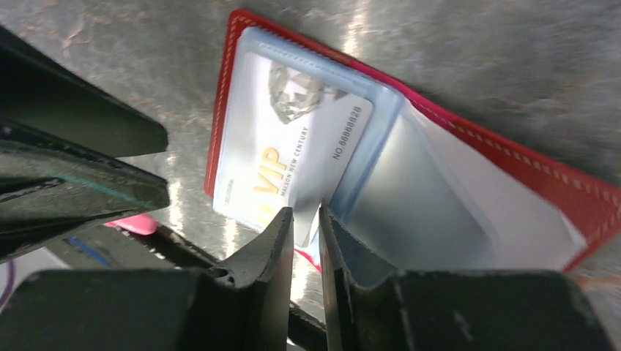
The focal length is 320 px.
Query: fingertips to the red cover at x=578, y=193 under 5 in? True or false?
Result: true
